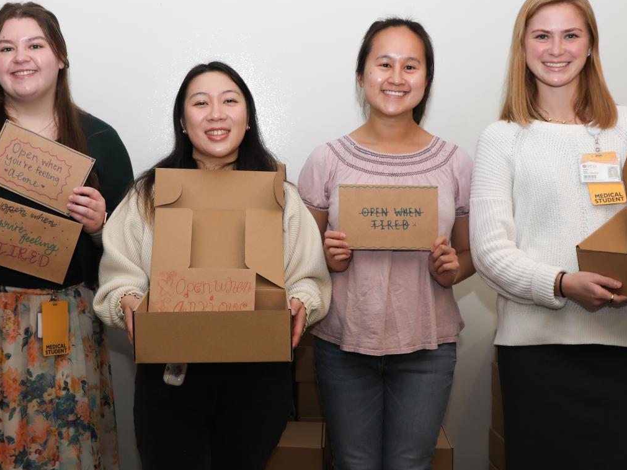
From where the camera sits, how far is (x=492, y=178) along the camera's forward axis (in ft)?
6.18

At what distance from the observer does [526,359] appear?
1.88 m

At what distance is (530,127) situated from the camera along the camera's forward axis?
1907 mm

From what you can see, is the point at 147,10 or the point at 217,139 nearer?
the point at 217,139

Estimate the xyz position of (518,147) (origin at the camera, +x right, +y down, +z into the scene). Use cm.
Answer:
(50, -22, 189)

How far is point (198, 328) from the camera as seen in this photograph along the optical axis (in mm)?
1523

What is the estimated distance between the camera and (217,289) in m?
1.61

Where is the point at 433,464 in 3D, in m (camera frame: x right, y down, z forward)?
(0.34, 0.65, 2.21)

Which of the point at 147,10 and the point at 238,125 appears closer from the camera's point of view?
the point at 238,125

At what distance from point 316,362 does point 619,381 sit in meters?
0.73

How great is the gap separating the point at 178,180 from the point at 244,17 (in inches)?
41.9

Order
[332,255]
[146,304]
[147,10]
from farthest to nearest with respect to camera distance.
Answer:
1. [147,10]
2. [332,255]
3. [146,304]

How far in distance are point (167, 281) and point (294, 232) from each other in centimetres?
37

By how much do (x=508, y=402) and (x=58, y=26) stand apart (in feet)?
5.04

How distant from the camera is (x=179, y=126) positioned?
189cm

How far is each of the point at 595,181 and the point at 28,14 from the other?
1.46m

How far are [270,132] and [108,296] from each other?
1110mm

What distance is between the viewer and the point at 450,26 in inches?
105

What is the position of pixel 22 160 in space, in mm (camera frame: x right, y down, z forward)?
(-715, -183, 1762)

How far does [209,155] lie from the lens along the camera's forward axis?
1873 mm

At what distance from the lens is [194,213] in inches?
68.3

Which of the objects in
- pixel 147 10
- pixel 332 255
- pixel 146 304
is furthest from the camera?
pixel 147 10
